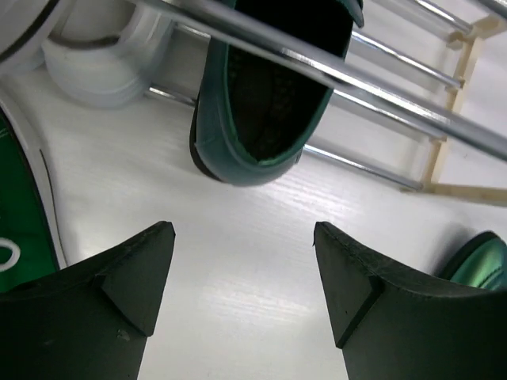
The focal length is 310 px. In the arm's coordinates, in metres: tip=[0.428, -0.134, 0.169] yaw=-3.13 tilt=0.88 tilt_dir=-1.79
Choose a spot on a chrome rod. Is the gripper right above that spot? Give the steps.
Chrome rod: pixel (208, 16)
Going straight down, the gripper lands at: (208, 205)
Gap right in the image ≈ -0.021 m
Gap up in the image ≈ 0.072 m
Image right, in the arm's axes = (cos(yaw), sin(yaw)) = (cos(-3.13), sin(-3.13)) = (-1.000, -0.012)
Image up, in the arm's axes = (-sin(yaw), cos(yaw)) = (0.012, -1.000)
Move = gap right × image right + gap up × image up = -0.021 × (-1.000, -0.012) + 0.072 × (0.012, -1.000) = (0.022, -0.072) m
New position = tip + move = (0.428, -0.134) + (0.022, -0.072) = (0.450, -0.206) m
Length of the move = √(0.022² + (-0.072)²) = 0.075 m
Lined up (within 0.02 m)? 0.075 ≥ 0.02, so no
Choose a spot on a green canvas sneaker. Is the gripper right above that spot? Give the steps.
Green canvas sneaker: pixel (30, 247)
Going straight down, the gripper lands at: (208, 205)
Gap right in the image ≈ -0.137 m
Gap up in the image ≈ -0.024 m
Image right, in the arm's axes = (cos(yaw), sin(yaw)) = (cos(-3.13), sin(-3.13)) = (-1.000, -0.012)
Image up, in the arm's axes = (-sin(yaw), cos(yaw)) = (0.012, -1.000)
Move = gap right × image right + gap up × image up = -0.137 × (-1.000, -0.012) + (-0.024) × (0.012, -1.000) = (0.137, 0.026) m
New position = tip + move = (0.428, -0.134) + (0.137, 0.026) = (0.565, -0.108) m
Length of the move = √(0.137² + 0.026²) = 0.139 m
Lined up (within 0.02 m)? 0.139 ≥ 0.02, so no
